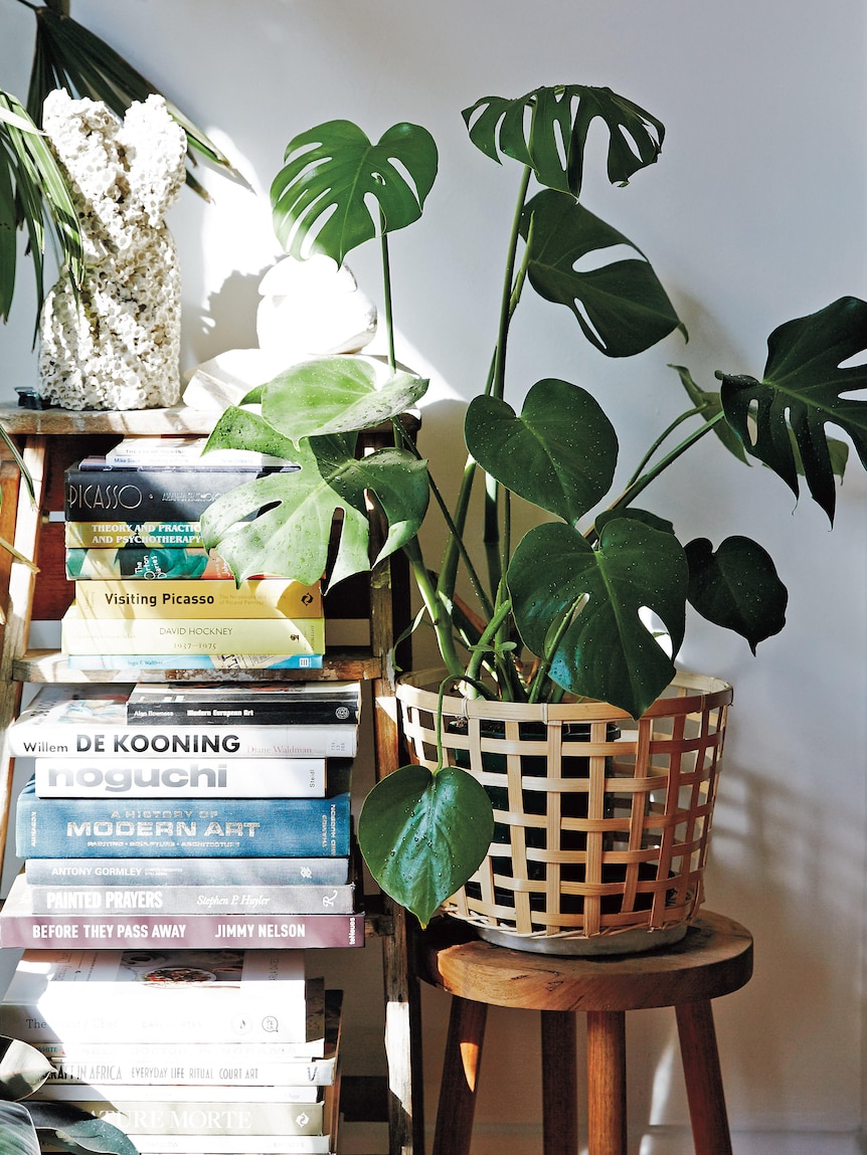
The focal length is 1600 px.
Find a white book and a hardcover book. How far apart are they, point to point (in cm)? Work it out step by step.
White book: pixel (179, 776), depth ~ 140.5 cm
Hardcover book: pixel (115, 739), depth ~ 140.3 cm
Offset in the image plane ~ 6.5 cm
Depth offset = 140.5 - 140.3 = 0.2 cm
Straight-line distance = sqrt(offset in the image plane**2 + depth offset**2) = sqrt(6.5**2 + 0.2**2) = 6.5 cm
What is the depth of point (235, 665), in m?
1.417
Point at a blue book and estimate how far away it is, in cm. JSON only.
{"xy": [182, 827], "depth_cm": 140.4}
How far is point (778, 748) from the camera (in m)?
1.719
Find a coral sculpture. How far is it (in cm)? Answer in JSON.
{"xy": [118, 260], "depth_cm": 145.4}
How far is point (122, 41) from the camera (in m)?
1.618
